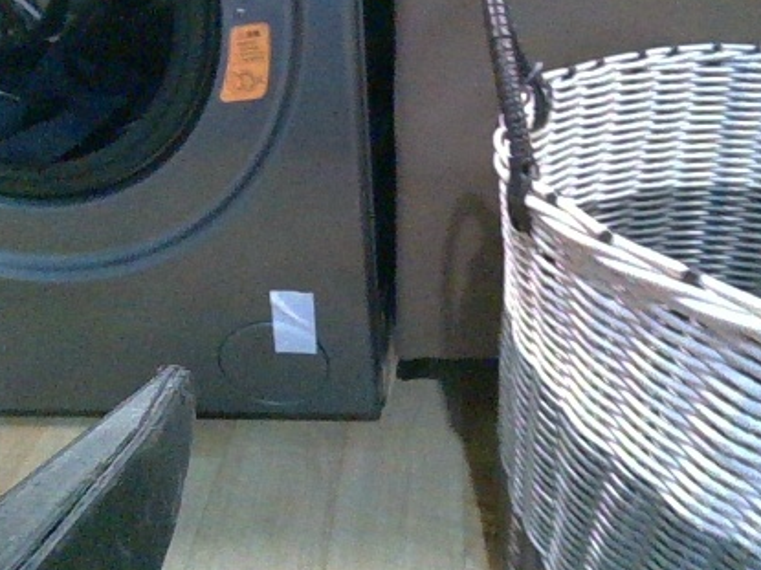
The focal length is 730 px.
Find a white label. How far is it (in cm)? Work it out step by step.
Position in the image: (292, 308)
Edges: (291, 292), (296, 353)
Size in the image = √((296 − 291)² + (353 − 292)²) = 61 px
Real size ≈ 5.3 cm
Distance from the camera = focal length × real size ÷ size in the image = 730 × 5.3 ÷ 61 = 63.4 cm
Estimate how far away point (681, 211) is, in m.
0.547
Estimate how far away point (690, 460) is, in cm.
31.2
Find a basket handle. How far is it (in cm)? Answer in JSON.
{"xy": [512, 81], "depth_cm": 40.5}
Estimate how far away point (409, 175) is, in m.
0.563
